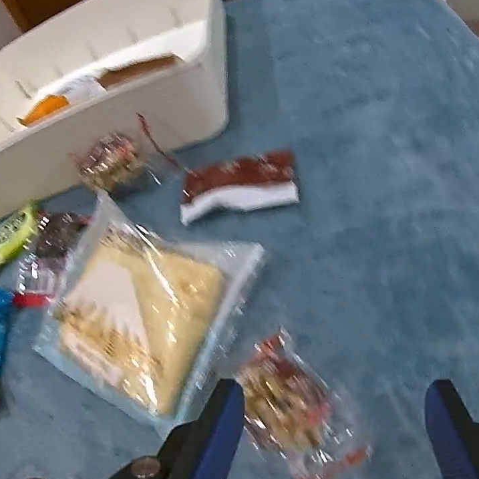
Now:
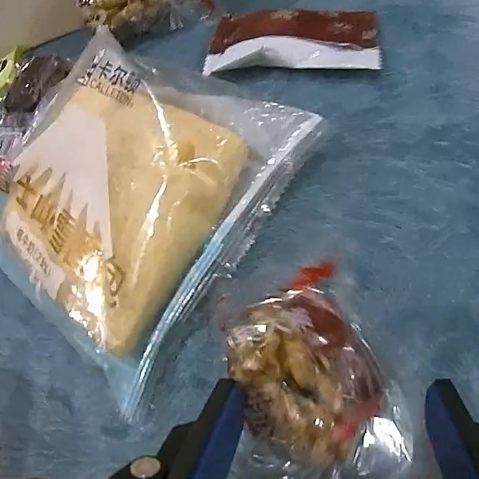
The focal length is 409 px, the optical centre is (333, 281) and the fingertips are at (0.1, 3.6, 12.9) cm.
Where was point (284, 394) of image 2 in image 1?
[271, 406]
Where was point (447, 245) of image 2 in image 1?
[356, 311]
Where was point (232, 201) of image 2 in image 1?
[217, 308]
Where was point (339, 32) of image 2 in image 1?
[268, 173]
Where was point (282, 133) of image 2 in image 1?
[241, 261]
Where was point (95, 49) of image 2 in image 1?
[107, 217]
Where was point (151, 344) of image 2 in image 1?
[181, 405]
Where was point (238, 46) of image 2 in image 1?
[201, 197]
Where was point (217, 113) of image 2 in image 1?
[198, 255]
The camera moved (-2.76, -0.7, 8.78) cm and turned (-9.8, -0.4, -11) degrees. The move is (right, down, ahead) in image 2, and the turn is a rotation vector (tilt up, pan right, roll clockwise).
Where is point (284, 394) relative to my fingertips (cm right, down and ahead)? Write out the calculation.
In image 1: (271, 406)
Lens distortion: too large to triangulate
Depth by eye ≈ 11.3 cm
Right of the camera = (x − centre x) × depth ÷ focal length = (284 − 333) × 11.3 ÷ 409 = -1.4 cm
Down from the camera = (y − centre y) × depth ÷ focal length = (394 − 281) × 11.3 ÷ 409 = 3.1 cm
Offset = (right, down, depth) − fingertips = (-1.4, 3.1, 11.3) − (0.1, 3.6, 12.9) = (-1.5, -0.5, -1.6) cm
Between the fingers? yes
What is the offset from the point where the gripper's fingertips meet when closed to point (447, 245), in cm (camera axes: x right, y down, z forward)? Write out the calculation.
In image 1: (356, 311)
Lens distortion: small
Without the rotation = (356, 311) rotated by (9.8, 0.4, 11) degrees = (359, 245)
Shift in x = 359 − 447 = -88 px
Pixels from centre = 359 − 333 = 26 px
Depth = (focal length × move right − pixels from centre × move ahead) ÷ shift = (409 × (-2.76) − 26 × 8.78) ÷ (-88) = (-1128.84 − 228.28) ÷ (-88) = -1357.12 ÷ (-88) = 15.4 cm
Right of the camera ≈ 4.5 cm
Down from the camera ≈ -1.4 cm
Offset = (right, down, depth) − fingertips = (4.5, -1.4, 15.4) − (0.1, 3.6, 12.9) = (4.4, -5.0, 2.5) cm
Between the fingers? no
